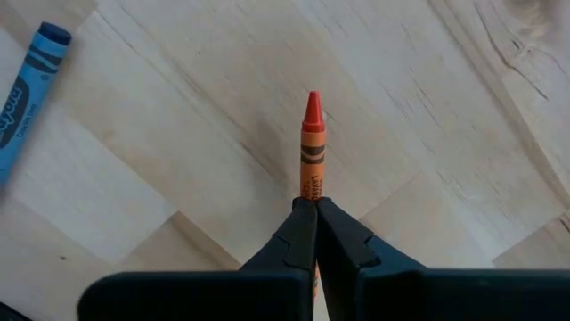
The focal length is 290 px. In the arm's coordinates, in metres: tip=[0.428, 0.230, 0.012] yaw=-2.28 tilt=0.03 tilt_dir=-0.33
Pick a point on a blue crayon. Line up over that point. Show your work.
Blue crayon: pixel (26, 89)
Spot straight below the gripper: (315, 195)
Gap right in the image ≈ -0.099 m
Gap up in the image ≈ 0.044 m
Image right, in the arm's axes = (cos(yaw), sin(yaw)) = (cos(-2.28), sin(-2.28)) = (-0.651, -0.759)
Image up, in the arm's axes = (-sin(yaw), cos(yaw)) = (0.759, -0.651)
Move = gap right * image right + gap up * image up = -0.099 * (-0.651, -0.759) + 0.044 * (0.759, -0.651) = (0.098, 0.046) m
New position = tip + move = (0.428, 0.230) + (0.098, 0.046) = (0.526, 0.276) m
Distance to move = sqrt(0.098^2 + 0.046^2) = 0.108 m
Already lined up (within 0.02 m)? 0.108 >= 0.02, so no
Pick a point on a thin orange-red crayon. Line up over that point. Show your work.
Thin orange-red crayon: pixel (312, 144)
Spot straight below the gripper: (315, 195)
Gap right in the image ≈ -0.003 m
Gap up in the image ≈ 0.028 m
Image right, in the arm's axes = (cos(yaw), sin(yaw)) = (cos(-2.28), sin(-2.28)) = (-0.651, -0.759)
Image up, in the arm's axes = (-sin(yaw), cos(yaw)) = (0.759, -0.651)
Move = gap right * image right + gap up * image up = -0.003 * (-0.651, -0.759) + 0.028 * (0.759, -0.651) = (0.023, -0.016) m
New position = tip + move = (0.428, 0.230) + (0.023, -0.016) = (0.451, 0.214) m
Distance to move = sqrt(0.023^2 + (-0.016)^2) = 0.028 m
Already lined up (within 0.02 m)? 0.028 >= 0.02, so no
